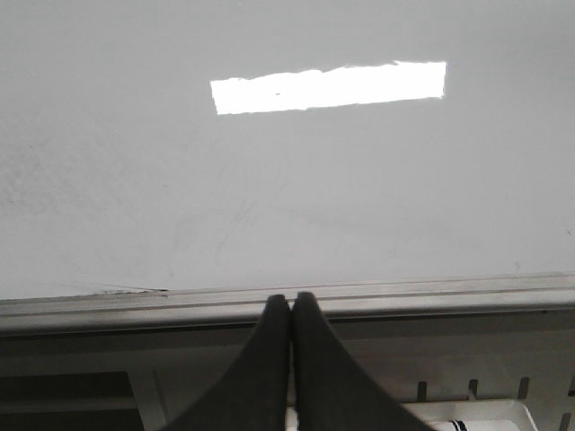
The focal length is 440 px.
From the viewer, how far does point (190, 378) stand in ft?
1.11

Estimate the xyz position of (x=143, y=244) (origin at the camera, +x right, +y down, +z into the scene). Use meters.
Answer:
(-0.095, 0.025, 0.284)

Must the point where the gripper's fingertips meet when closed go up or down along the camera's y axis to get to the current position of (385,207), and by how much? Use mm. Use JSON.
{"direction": "up", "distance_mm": 31}

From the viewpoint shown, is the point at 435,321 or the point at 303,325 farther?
the point at 435,321

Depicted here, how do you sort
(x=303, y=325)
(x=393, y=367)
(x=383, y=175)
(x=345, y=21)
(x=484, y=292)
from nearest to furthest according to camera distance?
(x=303, y=325)
(x=484, y=292)
(x=383, y=175)
(x=345, y=21)
(x=393, y=367)

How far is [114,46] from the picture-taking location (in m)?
0.32

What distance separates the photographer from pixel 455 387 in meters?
0.35

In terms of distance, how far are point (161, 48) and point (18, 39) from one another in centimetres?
10.9

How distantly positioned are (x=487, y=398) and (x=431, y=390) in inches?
1.77

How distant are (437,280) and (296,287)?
3.34 inches

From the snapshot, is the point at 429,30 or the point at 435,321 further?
the point at 429,30

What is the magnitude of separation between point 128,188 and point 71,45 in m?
0.12

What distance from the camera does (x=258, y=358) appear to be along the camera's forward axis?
0.08 metres

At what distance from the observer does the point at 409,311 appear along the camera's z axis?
0.849 feet

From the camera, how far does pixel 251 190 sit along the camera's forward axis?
0.29 metres

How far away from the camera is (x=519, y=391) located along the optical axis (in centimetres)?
34.5

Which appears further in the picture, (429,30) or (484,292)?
(429,30)

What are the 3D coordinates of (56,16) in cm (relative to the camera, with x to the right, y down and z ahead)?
(-17.2, -13.9, 32.5)

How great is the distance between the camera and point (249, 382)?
7.3 cm

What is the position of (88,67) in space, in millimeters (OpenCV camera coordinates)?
(-144, -98, 315)

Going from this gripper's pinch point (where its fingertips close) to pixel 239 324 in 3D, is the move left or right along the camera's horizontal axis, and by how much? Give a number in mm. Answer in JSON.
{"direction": "left", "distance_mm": 32}

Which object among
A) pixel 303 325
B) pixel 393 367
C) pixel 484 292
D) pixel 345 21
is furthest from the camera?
pixel 393 367

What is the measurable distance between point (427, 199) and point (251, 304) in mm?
127

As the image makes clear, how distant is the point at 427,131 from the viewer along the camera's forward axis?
287 mm

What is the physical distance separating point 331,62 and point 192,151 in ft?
0.37

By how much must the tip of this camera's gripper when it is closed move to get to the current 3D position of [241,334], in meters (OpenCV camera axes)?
(-0.033, 0.050, 0.164)

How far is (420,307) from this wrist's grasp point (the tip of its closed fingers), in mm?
161
